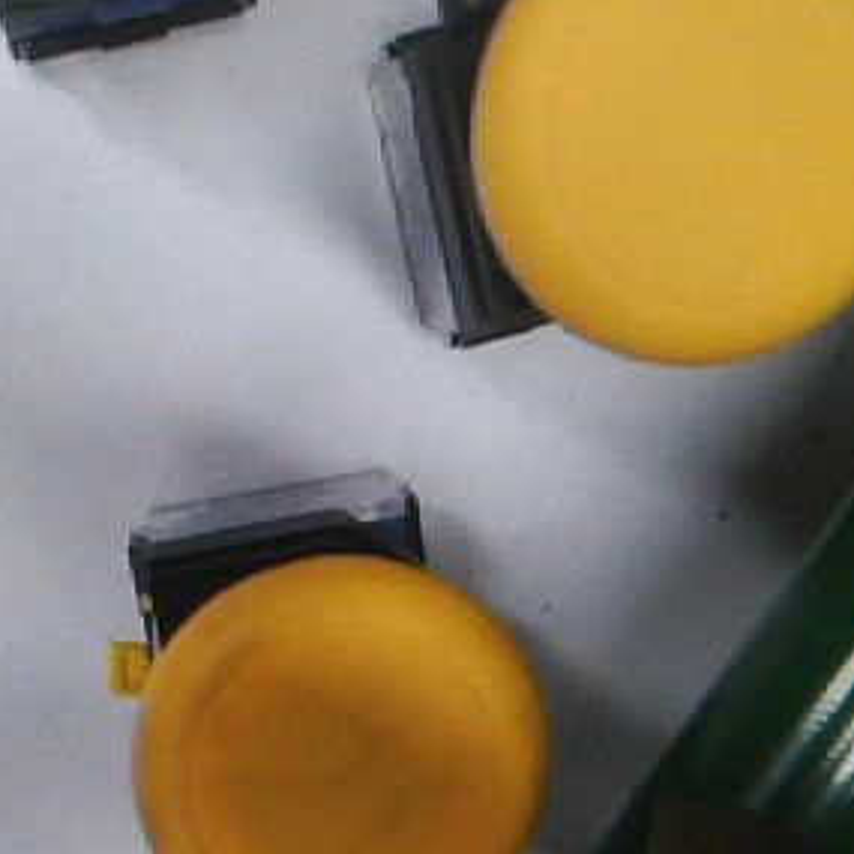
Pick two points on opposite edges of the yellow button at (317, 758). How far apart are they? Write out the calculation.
True size ≈ 3.7 cm
Edge pixels: (136, 758), (543, 758)
Size in the image = 543 - 136 = 407 px
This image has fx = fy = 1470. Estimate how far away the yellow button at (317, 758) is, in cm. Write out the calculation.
Depth = focal length * true size / size in the image = 1470 * 3.7 / 407 = 13.4 cm
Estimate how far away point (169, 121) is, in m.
0.191
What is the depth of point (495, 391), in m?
0.202
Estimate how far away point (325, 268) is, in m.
0.196
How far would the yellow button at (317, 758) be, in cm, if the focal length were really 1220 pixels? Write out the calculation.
Depth = focal length * true size / size in the image = 1220 * 3.7 / 407 = 11.1 cm
